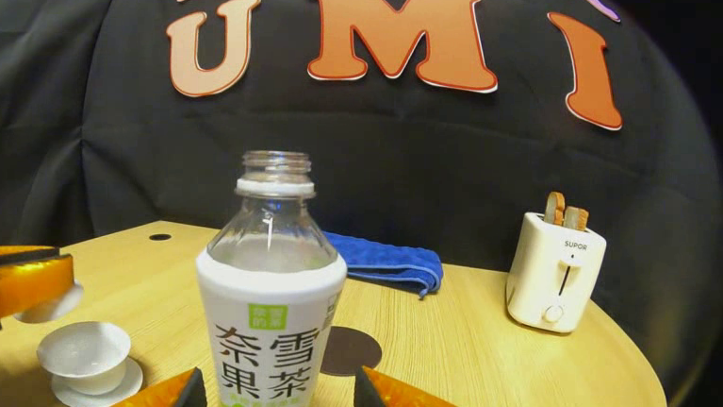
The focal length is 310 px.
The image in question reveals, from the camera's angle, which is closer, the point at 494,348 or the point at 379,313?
the point at 494,348

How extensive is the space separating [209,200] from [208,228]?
8.0 centimetres

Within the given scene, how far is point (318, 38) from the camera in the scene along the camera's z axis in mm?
512

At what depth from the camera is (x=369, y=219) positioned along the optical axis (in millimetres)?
577

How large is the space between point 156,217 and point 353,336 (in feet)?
2.207

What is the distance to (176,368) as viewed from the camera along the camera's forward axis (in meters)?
0.199

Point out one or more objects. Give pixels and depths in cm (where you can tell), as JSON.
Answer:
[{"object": "water bottle", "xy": [271, 322]}, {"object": "white saucer", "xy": [106, 402]}, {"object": "wooden table", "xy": [471, 369], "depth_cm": 25.9}, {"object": "white toaster", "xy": [554, 270]}, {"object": "lid", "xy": [58, 305]}]

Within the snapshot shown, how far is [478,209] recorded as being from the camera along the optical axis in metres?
0.527

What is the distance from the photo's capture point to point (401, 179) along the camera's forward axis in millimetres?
546

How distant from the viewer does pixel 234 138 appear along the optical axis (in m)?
0.592

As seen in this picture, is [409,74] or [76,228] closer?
[409,74]

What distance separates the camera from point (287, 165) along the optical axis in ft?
0.315

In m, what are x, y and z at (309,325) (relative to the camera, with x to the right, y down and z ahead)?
(-0.015, 0.044, 0.090)

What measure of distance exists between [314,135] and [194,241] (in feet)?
1.138

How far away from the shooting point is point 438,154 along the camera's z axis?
1.705ft

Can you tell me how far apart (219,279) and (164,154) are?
0.733 metres

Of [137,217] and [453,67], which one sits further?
[137,217]

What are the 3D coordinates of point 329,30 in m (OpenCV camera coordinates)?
(-0.031, -0.381, 0.501)
